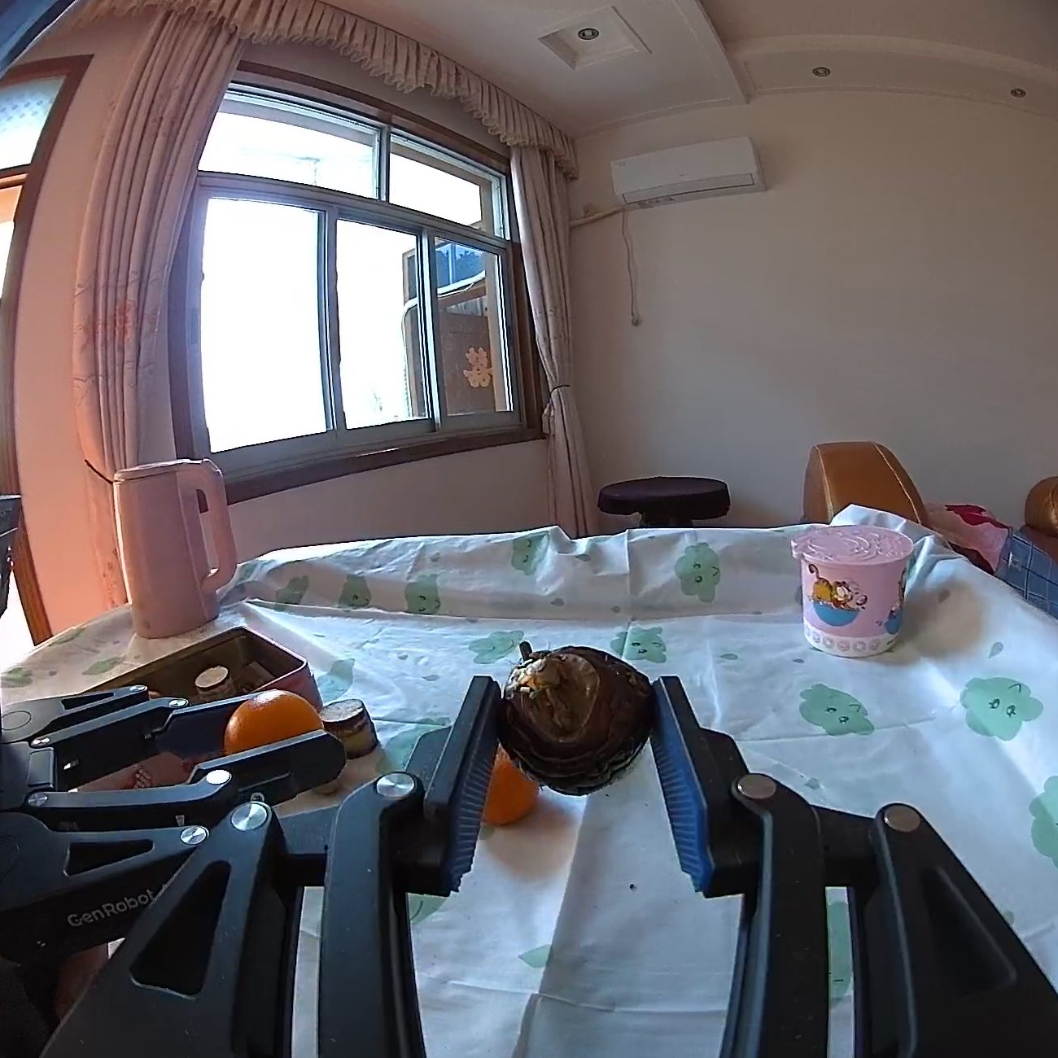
Prompt: Any idea how wide the dark brown wrinkled fruit at (x=575, y=706) is? No need to be exact.
Response: about 34 mm

Prompt: What is the distance between the camera and the pink cartoon tub at (x=851, y=567)? No need to be exact.
Response: about 322 mm

